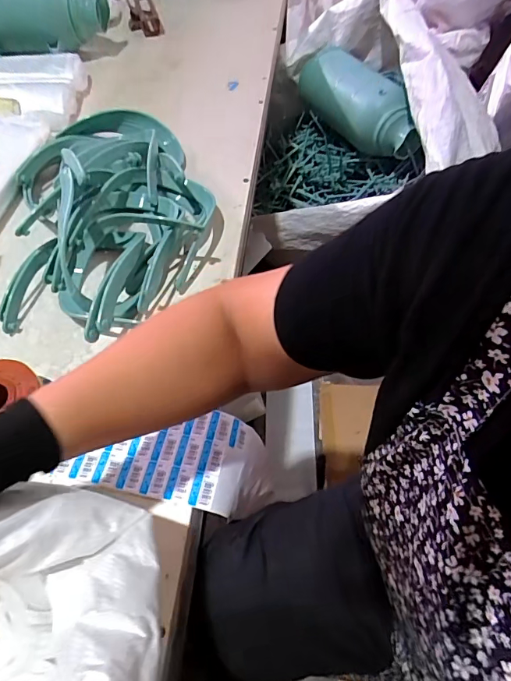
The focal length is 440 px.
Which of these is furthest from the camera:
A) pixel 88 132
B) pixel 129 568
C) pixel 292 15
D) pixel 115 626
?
pixel 292 15

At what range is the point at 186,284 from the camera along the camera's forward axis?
60.9cm

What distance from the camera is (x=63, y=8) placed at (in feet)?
2.885

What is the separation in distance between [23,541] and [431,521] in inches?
10.63

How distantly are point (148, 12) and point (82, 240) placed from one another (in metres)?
0.752

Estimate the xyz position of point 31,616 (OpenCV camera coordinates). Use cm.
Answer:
(-16.5, 20.3, 32.2)

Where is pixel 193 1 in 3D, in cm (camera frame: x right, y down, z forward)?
(-15.2, -83.8, 107.7)

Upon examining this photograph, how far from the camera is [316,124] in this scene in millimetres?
1165

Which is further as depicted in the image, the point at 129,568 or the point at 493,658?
the point at 129,568

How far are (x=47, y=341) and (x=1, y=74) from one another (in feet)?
2.107

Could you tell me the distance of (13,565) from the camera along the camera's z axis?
30.4cm

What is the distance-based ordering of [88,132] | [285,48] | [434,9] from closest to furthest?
[88,132], [285,48], [434,9]

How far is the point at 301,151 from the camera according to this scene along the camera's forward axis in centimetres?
109.8

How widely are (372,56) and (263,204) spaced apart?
1.512 ft

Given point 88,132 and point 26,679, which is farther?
point 88,132

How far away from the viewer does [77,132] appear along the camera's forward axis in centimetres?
75.1

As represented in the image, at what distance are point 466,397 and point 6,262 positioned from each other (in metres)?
0.648

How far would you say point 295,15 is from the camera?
61.82 inches

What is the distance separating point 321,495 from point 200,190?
0.480m

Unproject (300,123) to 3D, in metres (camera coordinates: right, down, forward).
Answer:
(0.121, -0.583, 1.173)

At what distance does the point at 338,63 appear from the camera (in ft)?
3.423

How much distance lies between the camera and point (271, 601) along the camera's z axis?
0.414 m
